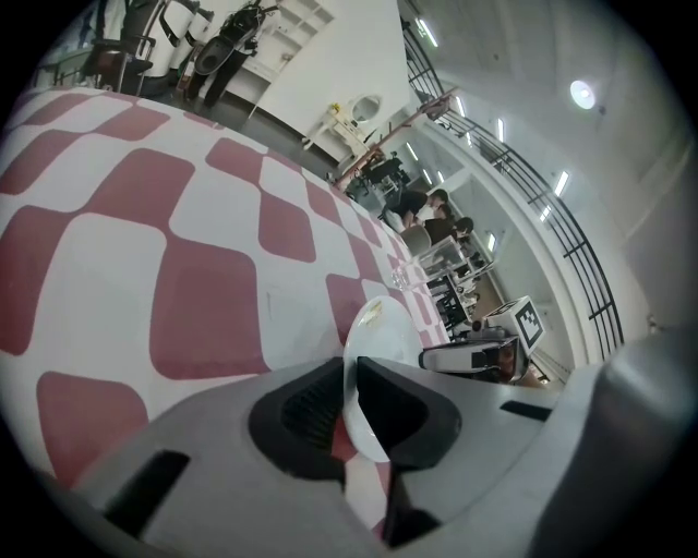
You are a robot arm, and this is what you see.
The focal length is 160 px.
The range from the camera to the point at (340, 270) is 20.0 cm.
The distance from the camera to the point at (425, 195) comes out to 189.7 cm.
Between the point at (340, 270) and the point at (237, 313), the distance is 12.7 cm.
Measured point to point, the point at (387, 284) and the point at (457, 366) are 16.6 cm apart.
